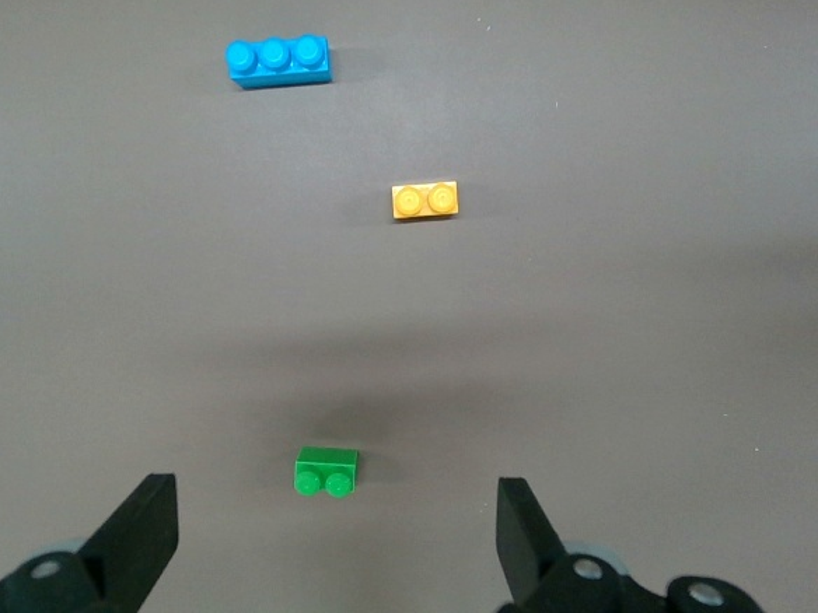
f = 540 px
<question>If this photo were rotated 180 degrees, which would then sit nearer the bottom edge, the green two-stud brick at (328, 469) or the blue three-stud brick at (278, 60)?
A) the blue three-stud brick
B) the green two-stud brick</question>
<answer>A</answer>
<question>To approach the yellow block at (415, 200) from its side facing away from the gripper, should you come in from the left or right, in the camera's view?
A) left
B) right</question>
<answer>B</answer>
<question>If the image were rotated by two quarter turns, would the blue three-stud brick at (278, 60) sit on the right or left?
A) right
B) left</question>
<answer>A</answer>
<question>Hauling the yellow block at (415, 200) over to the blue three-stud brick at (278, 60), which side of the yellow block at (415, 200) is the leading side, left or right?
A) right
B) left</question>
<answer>B</answer>
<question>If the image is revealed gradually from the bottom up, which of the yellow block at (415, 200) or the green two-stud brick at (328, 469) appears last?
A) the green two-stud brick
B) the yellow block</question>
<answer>B</answer>
